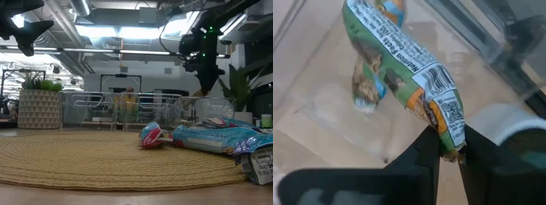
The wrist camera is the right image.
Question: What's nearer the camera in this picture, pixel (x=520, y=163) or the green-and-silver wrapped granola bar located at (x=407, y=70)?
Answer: pixel (x=520, y=163)

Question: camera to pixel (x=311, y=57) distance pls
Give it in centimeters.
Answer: 22.3 centimeters

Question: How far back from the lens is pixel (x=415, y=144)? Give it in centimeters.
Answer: 7.6 centimeters

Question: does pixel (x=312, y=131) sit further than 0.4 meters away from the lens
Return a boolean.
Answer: false

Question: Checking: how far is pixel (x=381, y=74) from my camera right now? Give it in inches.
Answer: 3.7 inches

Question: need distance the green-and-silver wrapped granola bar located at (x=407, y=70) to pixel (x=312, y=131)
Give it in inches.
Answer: 8.2 inches

